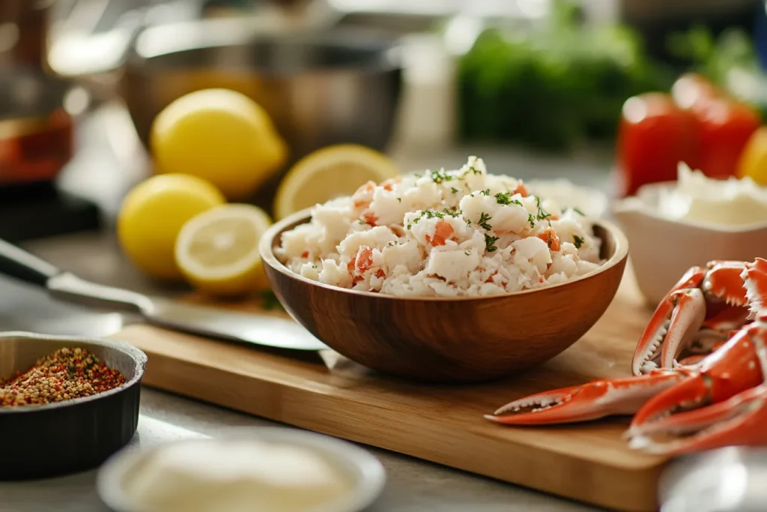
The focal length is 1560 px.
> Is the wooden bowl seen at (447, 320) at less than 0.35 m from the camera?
no
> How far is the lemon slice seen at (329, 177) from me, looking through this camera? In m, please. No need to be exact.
I'd estimate 0.96 m.
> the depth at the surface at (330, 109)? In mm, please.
1011 mm or so.
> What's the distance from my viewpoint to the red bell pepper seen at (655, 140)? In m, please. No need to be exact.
Maybe 1.06 m.
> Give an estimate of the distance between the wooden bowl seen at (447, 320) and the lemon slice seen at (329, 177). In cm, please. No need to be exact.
The distance is about 25 cm.
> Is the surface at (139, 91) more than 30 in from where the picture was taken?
yes
